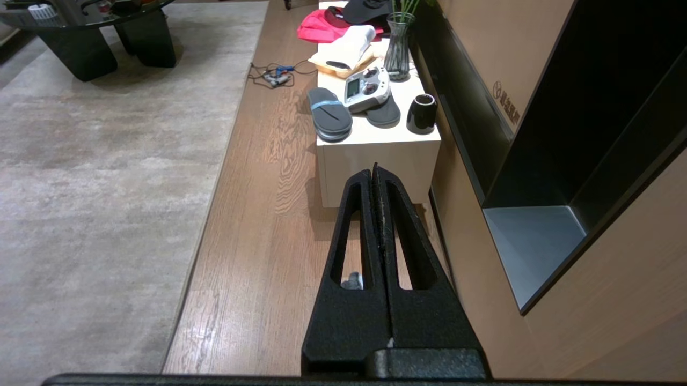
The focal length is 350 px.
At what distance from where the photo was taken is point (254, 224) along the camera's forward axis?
1.365 m

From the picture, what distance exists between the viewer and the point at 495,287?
2.797 feet

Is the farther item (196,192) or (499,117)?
(196,192)

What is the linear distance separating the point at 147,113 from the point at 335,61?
46.49 inches

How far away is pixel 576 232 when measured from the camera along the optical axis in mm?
825

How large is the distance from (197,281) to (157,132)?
36.92 inches

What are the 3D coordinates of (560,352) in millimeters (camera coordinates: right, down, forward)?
(392, 286, 595)

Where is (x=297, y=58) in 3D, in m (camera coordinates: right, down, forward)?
(-0.276, -0.874, 2.261)

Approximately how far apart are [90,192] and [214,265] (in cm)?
72.5

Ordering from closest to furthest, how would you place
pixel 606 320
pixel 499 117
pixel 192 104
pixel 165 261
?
pixel 606 320 < pixel 499 117 < pixel 165 261 < pixel 192 104

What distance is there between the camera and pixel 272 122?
180.5 cm

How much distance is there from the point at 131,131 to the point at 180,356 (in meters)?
1.245

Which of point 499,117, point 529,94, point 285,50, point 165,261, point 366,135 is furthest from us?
point 285,50

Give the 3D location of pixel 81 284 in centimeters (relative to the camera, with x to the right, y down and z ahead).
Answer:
(-90.1, 33.0, 119.6)

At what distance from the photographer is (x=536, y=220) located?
2.830 feet

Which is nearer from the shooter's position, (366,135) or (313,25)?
(366,135)

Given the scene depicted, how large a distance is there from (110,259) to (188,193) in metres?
0.380

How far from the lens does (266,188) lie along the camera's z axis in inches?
58.59

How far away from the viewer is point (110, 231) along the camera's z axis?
4.430 ft

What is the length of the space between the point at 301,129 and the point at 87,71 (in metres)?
1.415

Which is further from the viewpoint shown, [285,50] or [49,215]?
[285,50]

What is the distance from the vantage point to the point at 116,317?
3.659 ft

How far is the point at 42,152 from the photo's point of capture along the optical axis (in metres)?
1.674
